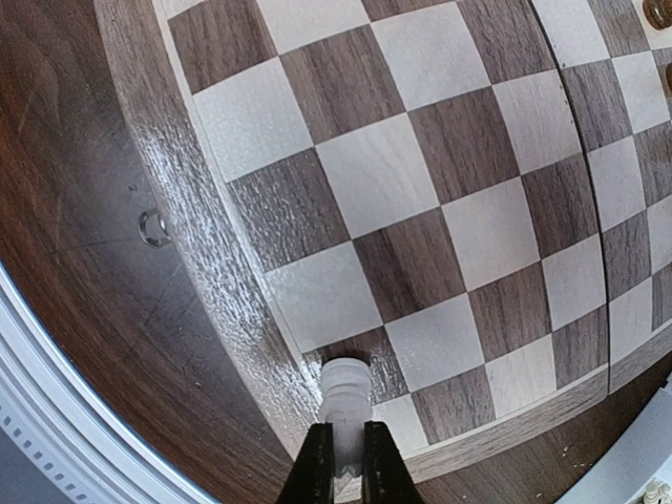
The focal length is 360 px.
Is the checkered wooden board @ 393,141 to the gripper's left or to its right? Right for the checkered wooden board @ 393,141.
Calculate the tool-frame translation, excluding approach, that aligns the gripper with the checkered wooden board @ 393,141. Go 1.4 cm right and 7.5 cm up.
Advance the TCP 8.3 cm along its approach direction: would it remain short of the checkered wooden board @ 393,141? nope
